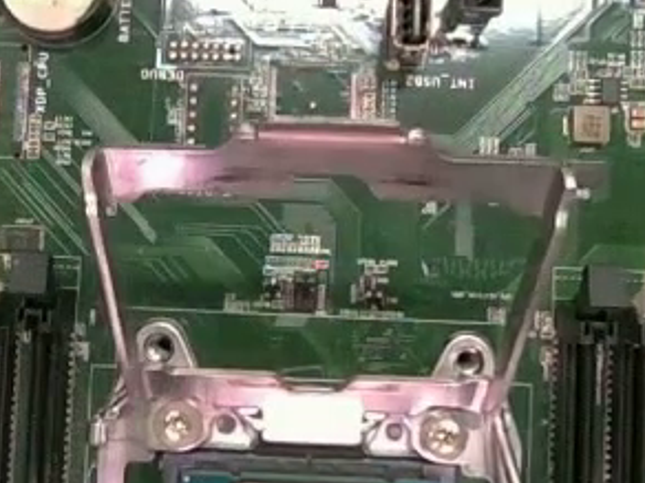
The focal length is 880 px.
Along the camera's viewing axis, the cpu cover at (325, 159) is 158 mm out.
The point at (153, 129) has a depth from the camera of 161 mm.
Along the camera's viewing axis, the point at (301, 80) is 162 mm out.
